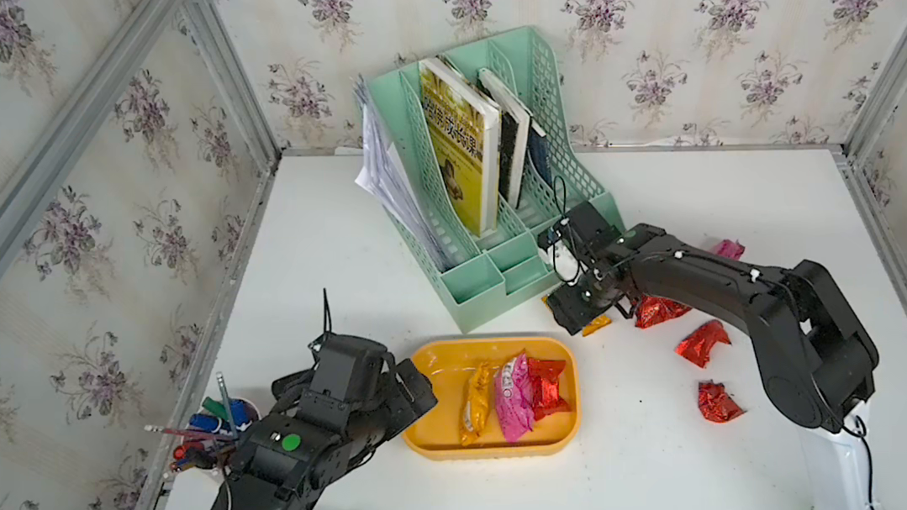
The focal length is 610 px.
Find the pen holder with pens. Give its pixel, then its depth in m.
(221, 418), 0.782 m
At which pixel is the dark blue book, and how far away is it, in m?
(540, 158), 1.058 m
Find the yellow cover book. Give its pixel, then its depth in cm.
(466, 125), 94.6 cm
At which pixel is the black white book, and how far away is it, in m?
(514, 118), 0.982 m
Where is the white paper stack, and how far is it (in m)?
(379, 173), 0.796 m
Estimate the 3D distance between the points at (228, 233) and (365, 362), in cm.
66.1
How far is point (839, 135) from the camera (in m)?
1.28
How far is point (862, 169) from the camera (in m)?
1.28
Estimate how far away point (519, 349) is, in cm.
90.7
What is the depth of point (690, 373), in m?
0.93
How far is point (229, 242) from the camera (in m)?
1.13
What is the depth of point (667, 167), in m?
1.25
